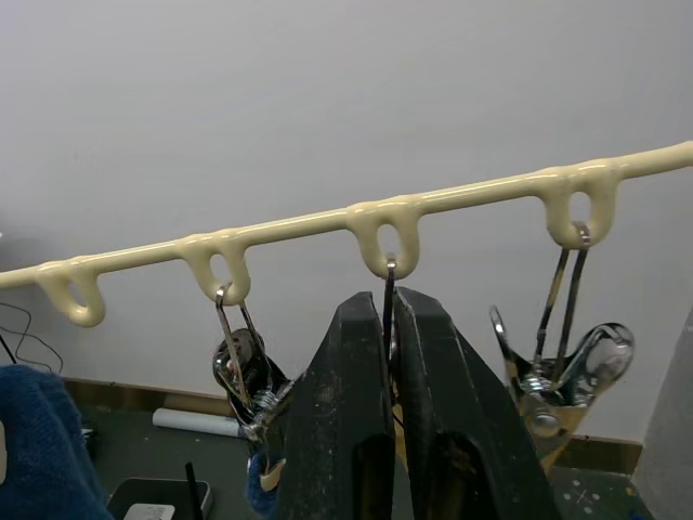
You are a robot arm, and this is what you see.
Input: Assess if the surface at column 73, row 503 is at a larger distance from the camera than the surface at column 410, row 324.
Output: Yes.
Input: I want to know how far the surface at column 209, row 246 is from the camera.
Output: ~136 mm.
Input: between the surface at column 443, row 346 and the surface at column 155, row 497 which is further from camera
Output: The surface at column 155, row 497.
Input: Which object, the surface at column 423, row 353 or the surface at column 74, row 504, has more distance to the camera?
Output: The surface at column 74, row 504.
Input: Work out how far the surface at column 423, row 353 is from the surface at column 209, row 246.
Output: ~87 mm.
